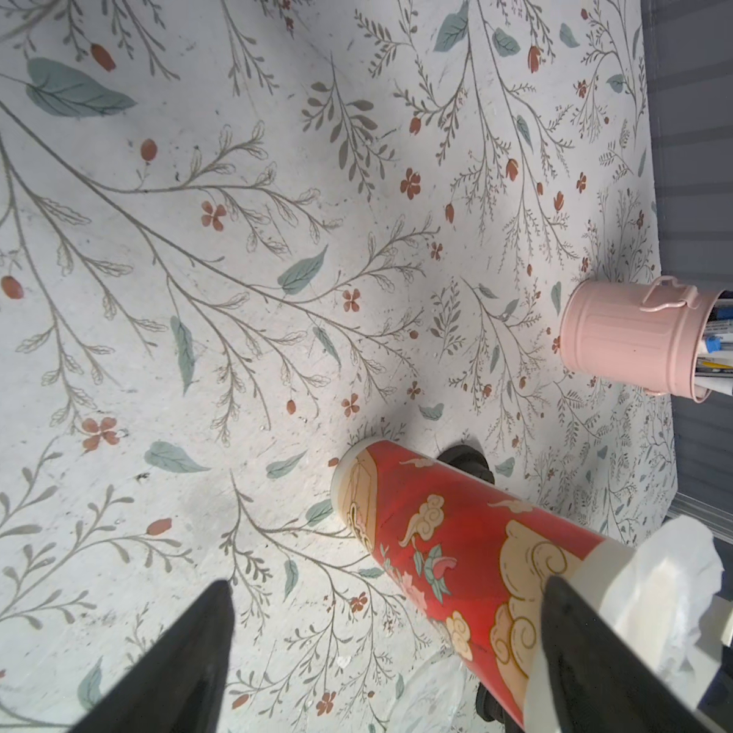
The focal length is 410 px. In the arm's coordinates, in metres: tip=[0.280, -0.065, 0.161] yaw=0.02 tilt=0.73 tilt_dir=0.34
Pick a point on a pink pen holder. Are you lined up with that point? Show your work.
Pink pen holder: pixel (630, 329)
Going straight down, the gripper lands at: (190, 416)
Gap right in the picture ≈ 0.347 m
Gap up in the picture ≈ 0.008 m
Picture right, in the arm's axes = (cos(yaw), sin(yaw)) = (cos(0.02), sin(0.02)) = (1.000, 0.020)
Picture up, in the arm's axes = (-sin(yaw), cos(yaw)) = (-0.020, 1.000)
Move = gap right × picture right + gap up × picture up = 0.347 × (1.000, 0.020) + 0.008 × (-0.020, 1.000) = (0.347, 0.015) m
Target = tip + move = (0.280, -0.065) + (0.347, 0.015) = (0.627, -0.050) m
Length of the move = √(0.347² + 0.015²) = 0.347 m
Lined up (within 0.02 m)? 0.347 ≥ 0.02, so no
